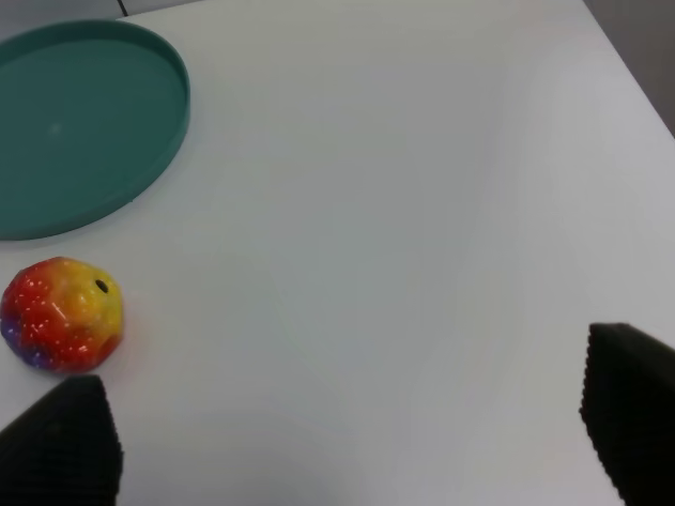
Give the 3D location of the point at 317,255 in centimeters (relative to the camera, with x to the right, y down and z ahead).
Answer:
(-1.4, 0.1, 44.4)

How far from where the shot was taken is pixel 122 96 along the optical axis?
556 mm

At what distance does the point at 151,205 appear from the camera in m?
0.480

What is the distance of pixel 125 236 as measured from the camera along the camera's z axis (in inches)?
18.26

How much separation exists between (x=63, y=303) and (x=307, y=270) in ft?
0.491

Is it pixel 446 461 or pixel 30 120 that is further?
pixel 30 120

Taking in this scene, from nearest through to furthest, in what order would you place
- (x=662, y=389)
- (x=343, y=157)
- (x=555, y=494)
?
(x=662, y=389) < (x=555, y=494) < (x=343, y=157)

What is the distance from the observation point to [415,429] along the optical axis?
0.364 m

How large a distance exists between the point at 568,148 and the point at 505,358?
19.4cm

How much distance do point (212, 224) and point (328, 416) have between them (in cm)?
17.0

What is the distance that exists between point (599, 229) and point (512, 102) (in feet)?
0.467

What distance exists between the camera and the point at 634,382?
0.102 metres

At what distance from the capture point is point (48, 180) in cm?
50.0

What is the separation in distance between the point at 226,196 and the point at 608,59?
0.347 meters

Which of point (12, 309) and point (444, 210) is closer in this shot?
point (12, 309)

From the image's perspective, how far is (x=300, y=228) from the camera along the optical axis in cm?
45.9

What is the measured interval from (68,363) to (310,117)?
26.7 cm

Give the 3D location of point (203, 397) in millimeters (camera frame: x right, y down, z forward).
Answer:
(-78, 84, 382)

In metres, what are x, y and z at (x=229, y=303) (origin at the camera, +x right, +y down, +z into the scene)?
(-0.070, 0.033, 0.423)

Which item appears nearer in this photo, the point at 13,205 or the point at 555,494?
the point at 555,494

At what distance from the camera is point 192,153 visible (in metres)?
0.511

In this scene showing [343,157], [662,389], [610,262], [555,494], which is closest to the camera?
[662,389]

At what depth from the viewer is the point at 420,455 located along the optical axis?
1.166ft
